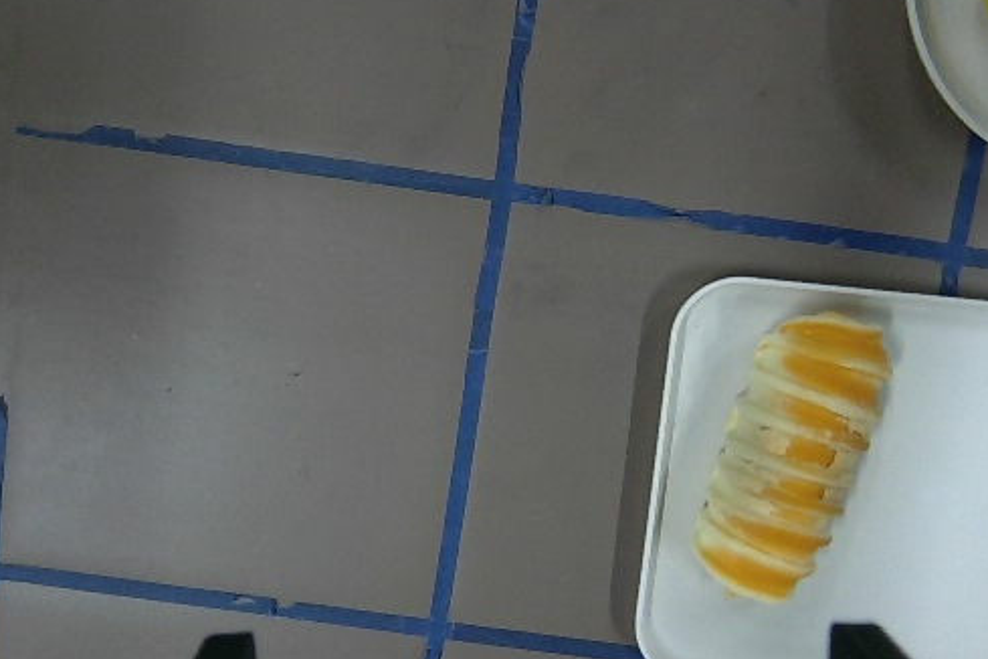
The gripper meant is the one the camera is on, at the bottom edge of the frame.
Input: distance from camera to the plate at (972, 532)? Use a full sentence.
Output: Along the camera's viewing axis, the plate at (972, 532) is 50.6 cm out.
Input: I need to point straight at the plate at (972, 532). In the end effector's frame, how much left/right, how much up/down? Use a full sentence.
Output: In gripper coordinates, pointing the fingers straight at the plate at (972, 532) calls for a shift of 26.0 cm to the right and 10.1 cm down.
